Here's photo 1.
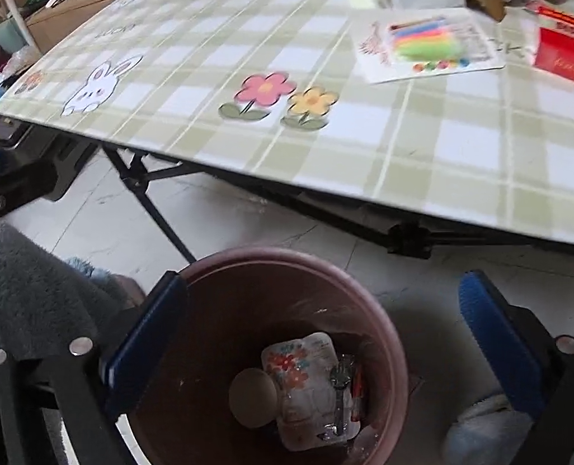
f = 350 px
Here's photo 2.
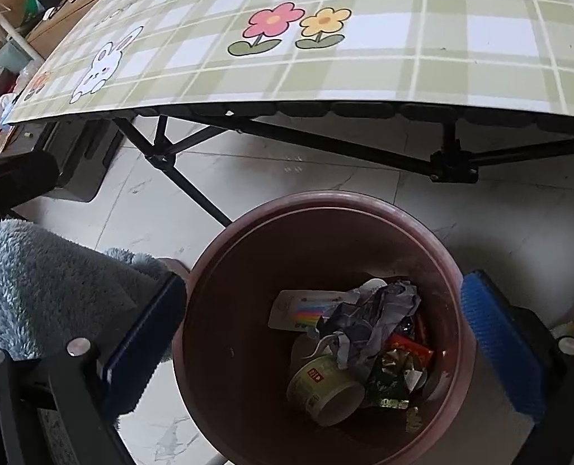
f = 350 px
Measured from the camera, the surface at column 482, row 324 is 92 mm away.
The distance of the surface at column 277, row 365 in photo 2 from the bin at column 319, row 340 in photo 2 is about 67 mm.
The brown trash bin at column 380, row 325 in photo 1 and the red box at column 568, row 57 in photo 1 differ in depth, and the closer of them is the red box.
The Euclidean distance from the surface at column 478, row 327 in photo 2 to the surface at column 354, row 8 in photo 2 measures 178 mm.
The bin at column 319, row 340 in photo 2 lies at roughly 443 mm from the camera.
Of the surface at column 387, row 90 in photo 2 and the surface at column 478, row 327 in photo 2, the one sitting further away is the surface at column 387, row 90 in photo 2.
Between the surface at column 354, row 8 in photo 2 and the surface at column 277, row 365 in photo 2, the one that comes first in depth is the surface at column 354, row 8 in photo 2.
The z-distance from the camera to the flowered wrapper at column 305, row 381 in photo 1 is 460 mm.
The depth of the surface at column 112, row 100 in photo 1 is 266 mm.
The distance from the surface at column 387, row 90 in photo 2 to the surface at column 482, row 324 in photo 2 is 102 mm.
